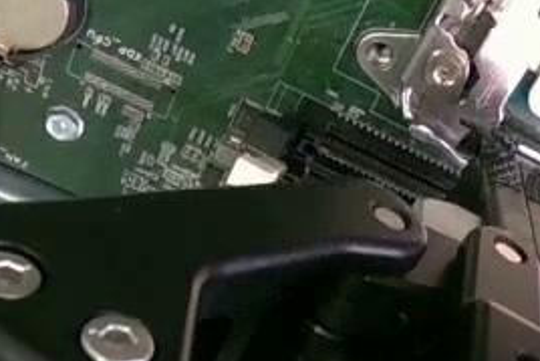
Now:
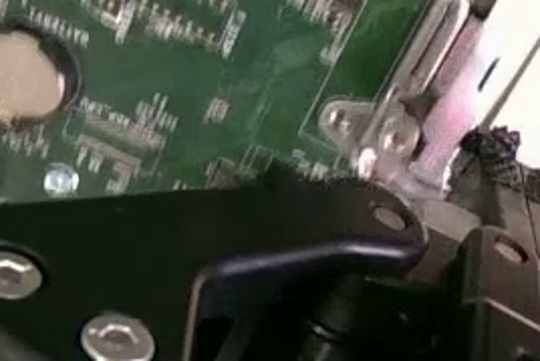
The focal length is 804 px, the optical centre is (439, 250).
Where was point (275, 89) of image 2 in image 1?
[306, 18]
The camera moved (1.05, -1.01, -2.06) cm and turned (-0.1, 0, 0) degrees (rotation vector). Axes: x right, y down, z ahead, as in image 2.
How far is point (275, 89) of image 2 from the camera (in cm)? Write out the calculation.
Match in image 1: (306, 18)
Lens distortion: small
With the camera's turn undone = (306, 18) rotated by (0.1, 0, 0) degrees = (306, 16)
Parallax in y = 16 − 89 = -73 px
Pixels from centre = 16 − 250 = -234 px
Depth = (focal length × move down − pixels from centre × move ahead) ÷ parallax = (804 × (-1.01) − (-234) × (-2.06)) ÷ (-73) = (-812.04 − 482.04) ÷ (-73) = -1294.08 ÷ (-73) = 17.7 cm
